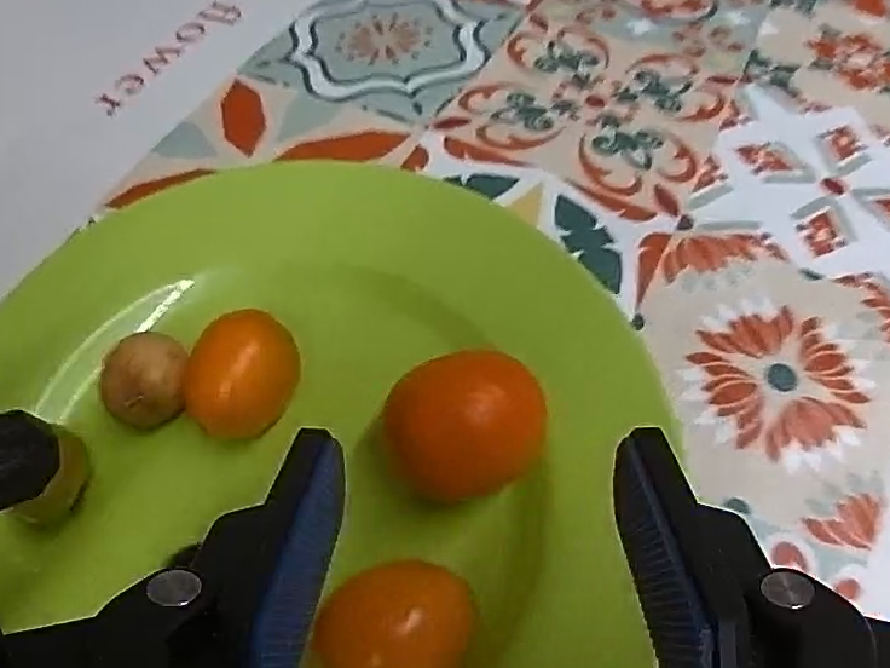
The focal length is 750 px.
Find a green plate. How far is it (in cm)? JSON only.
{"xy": [383, 271], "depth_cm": 22.1}
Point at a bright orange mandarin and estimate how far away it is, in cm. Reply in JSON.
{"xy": [464, 419], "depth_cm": 16.5}
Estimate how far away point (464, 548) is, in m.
0.174
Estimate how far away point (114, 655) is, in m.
0.062
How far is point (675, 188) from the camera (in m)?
0.257
